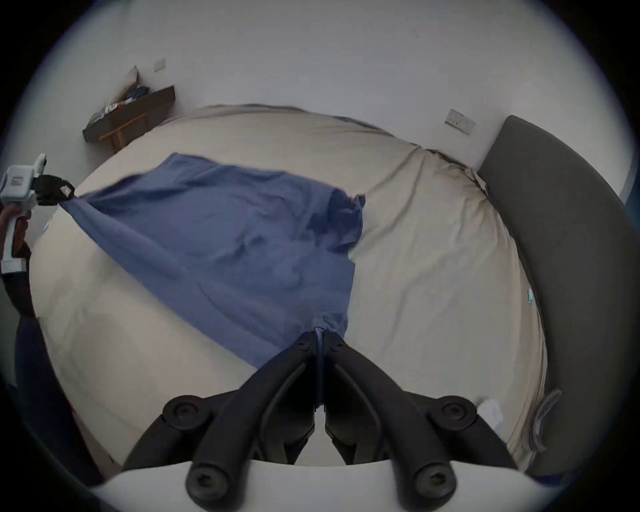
<question>Find the distance between the point at 161,321 and the point at 282,369. Answer in centimeters. Number only.</question>
<answer>25.4</answer>
<question>How far apart, point to point, are the point at 187,142 and the point at 236,347? Answer in centimeters. Number only.</question>
<answer>77.1</answer>
<question>Which is at less depth: the point at 344,143 or the point at 191,243?</question>
<answer>point at 191,243</answer>
<question>Is the point at 187,142 further away from the camera than the point at 161,321?</question>
<answer>Yes.</answer>
